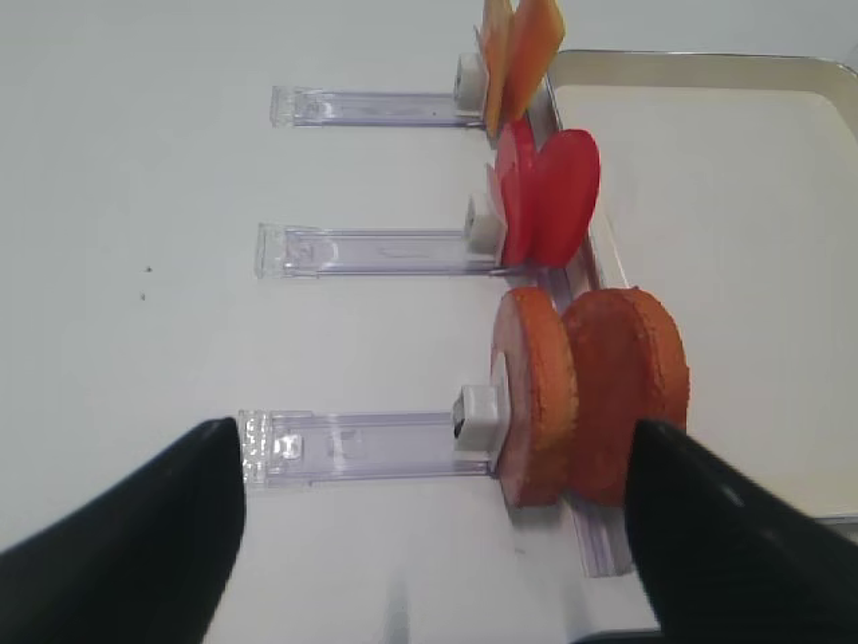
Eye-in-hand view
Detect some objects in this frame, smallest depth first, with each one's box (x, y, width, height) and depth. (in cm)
1. red oval piece: [492, 287, 86, 220], 25.6 cm
2. red oval piece: [563, 288, 126, 218], 27.9 cm
3. red oval piece: [530, 130, 71, 137], 35.0 cm
4. red oval piece: [495, 117, 41, 149], 36.0 cm
5. clear plastic rail: [255, 224, 265, 55], 40.4 cm
6. orange triangular piece: [501, 0, 65, 122], 40.8 cm
7. orange triangular piece: [479, 0, 34, 137], 44.7 cm
8. clear plastic rail: [271, 86, 213, 41], 48.5 cm

